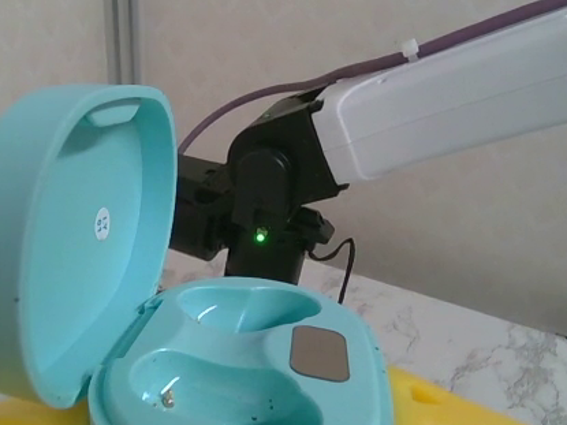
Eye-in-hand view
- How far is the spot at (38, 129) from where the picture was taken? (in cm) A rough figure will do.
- 6 centimetres, roughly.
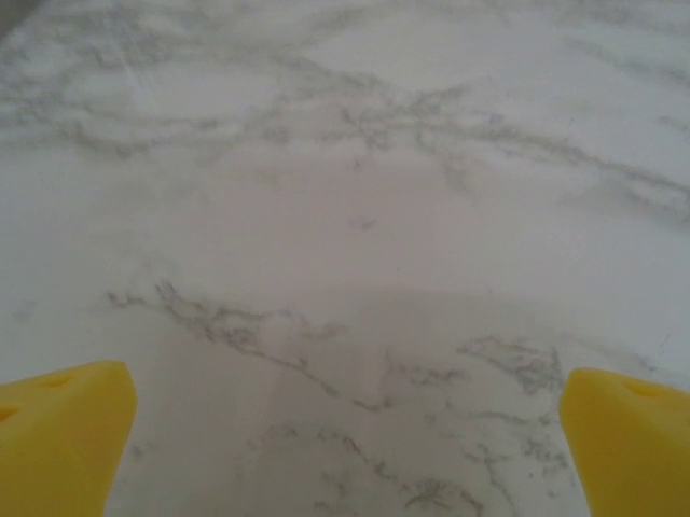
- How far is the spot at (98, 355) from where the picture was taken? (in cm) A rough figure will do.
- 15 centimetres, roughly.
